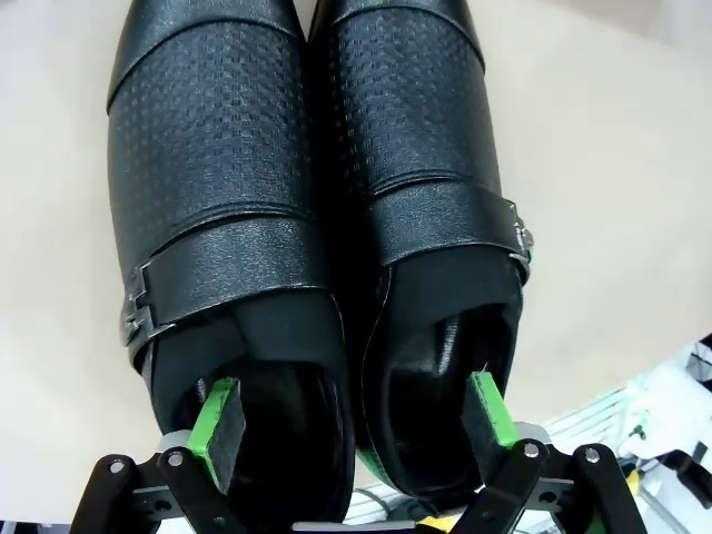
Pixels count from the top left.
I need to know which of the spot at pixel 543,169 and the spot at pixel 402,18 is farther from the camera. The spot at pixel 543,169
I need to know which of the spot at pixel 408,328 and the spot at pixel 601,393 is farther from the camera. The spot at pixel 601,393
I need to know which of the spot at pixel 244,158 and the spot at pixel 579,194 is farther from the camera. The spot at pixel 579,194
